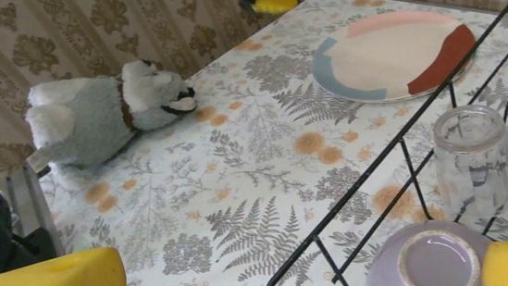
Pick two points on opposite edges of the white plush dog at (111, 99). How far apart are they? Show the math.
True span ~ 21.1 cm
Edge pixels: (37, 151), (158, 67)
Apparent span = sqrt((158 - 37)**2 + (151 - 67)**2) = 147 px
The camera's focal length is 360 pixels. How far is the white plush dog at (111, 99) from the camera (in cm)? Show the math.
Depth = focal length * true span / apparent span = 360 * 21.1 / 147 = 51.7 cm
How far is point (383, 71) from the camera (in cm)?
55.1
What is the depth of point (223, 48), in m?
0.846
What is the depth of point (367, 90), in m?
0.525
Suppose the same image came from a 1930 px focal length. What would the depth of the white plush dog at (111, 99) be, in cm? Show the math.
Depth = focal length * true span / apparent span = 1930 * 21.1 / 147 = 277.0 cm
